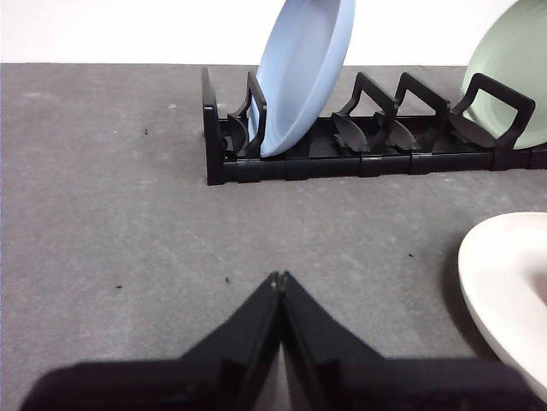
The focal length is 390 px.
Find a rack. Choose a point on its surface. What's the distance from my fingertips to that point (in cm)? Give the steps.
Where the fingertips would meet: at (279, 284), depth: about 13.3 cm
Rack: at (382, 143), depth: about 40.4 cm
Ahead = object depth - fingertip depth = 40.4 - 13.3 = 27.1 cm
Right of the fingertips: about 10.7 cm
Down from the fingertips: about -9.2 cm
Straight-line distance = sqrt(ahead^2 + right^2 + down^2) = sqrt(27.1^2 + 10.7^2 + (-9.2)^2) = 30.6 cm
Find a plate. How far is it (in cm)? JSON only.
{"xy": [502, 263], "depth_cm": 29.1}
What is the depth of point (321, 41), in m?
0.37
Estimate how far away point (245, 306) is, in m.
0.10
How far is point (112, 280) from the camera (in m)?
0.27
